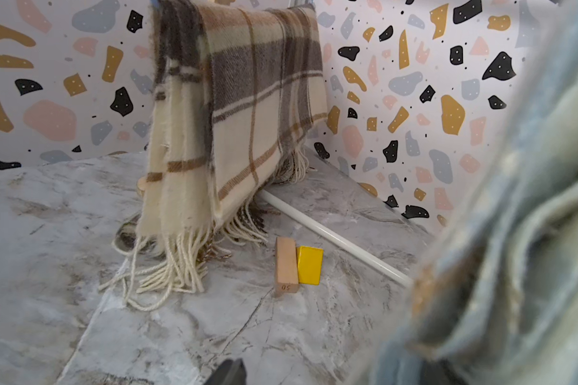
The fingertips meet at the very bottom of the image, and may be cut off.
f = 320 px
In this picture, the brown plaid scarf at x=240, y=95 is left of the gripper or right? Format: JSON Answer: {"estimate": "left"}
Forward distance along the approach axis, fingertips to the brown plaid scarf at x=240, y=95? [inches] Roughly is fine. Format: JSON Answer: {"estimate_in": 9}
